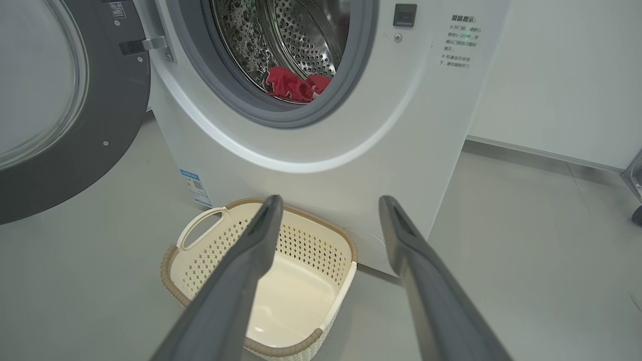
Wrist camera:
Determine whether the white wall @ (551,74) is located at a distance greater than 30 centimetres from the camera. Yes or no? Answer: Yes
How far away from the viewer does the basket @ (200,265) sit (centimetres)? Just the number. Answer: 43.1
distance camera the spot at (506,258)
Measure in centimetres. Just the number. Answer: 53.3
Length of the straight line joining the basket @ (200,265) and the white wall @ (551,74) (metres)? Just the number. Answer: 0.972
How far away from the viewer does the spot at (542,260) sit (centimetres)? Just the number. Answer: 52.8
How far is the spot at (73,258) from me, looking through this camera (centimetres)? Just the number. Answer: 53.8
